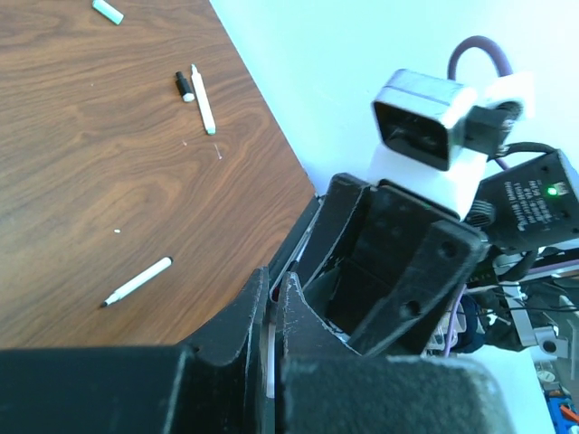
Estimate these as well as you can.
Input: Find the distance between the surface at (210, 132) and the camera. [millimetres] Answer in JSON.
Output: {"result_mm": 500}
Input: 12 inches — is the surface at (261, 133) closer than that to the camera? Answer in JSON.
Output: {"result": false}
